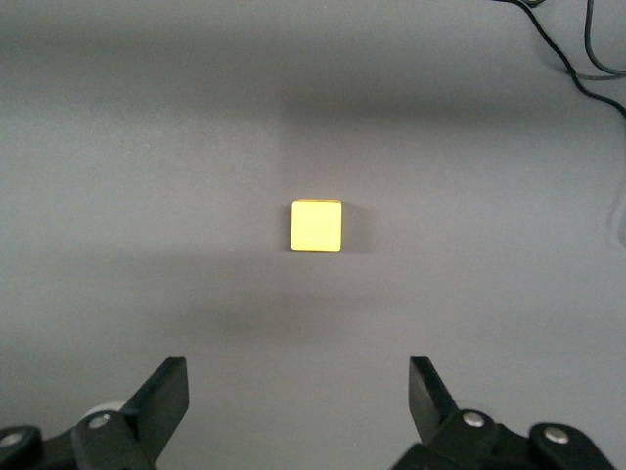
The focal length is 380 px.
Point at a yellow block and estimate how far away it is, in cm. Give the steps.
Position in the image: (316, 219)
Opposite edges: (316, 200), (316, 250)
Apparent size = 250 − 200 = 50 px
Physical size ≈ 5.0 cm
Distance from the camera = focal length × physical size ÷ apparent size = 380 × 5.0 ÷ 50 = 38.0 cm
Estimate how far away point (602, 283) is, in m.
0.423
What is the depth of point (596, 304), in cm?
42.7
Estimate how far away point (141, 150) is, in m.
0.433
